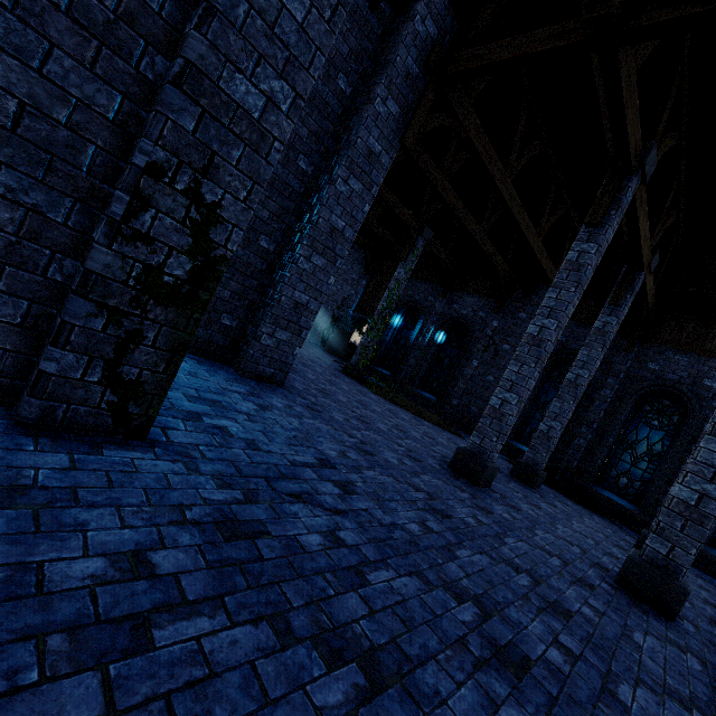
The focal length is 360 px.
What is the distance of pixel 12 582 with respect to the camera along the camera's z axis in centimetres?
148

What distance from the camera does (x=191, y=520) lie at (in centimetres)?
233

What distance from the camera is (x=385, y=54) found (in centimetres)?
641

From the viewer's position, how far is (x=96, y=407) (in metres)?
2.64

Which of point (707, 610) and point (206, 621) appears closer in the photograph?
point (206, 621)

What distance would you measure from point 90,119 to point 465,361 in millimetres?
15588

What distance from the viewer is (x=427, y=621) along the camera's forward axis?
2.49 m

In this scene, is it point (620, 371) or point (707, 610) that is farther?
point (620, 371)

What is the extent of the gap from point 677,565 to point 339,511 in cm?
507

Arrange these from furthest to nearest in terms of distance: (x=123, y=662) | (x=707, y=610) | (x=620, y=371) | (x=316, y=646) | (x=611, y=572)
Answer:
1. (x=620, y=371)
2. (x=707, y=610)
3. (x=611, y=572)
4. (x=316, y=646)
5. (x=123, y=662)

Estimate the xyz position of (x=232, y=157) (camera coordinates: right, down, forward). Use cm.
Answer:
(-92, -147, 263)

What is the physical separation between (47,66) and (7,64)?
18 cm

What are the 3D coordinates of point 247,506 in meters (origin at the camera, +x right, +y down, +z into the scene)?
(-0.85, 1.15, 2.78)

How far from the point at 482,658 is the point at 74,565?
2500 mm

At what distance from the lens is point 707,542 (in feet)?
32.9

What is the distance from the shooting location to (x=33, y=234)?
2312 mm

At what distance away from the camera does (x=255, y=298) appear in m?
6.68

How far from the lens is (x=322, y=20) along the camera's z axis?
2.70 meters

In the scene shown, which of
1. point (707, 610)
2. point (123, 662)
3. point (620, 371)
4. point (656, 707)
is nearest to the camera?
point (123, 662)

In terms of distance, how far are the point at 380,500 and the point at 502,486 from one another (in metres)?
5.34

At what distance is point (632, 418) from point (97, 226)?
15.1 meters

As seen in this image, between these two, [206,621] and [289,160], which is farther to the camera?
[289,160]

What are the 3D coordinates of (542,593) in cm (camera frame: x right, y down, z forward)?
(194, 249, 378)
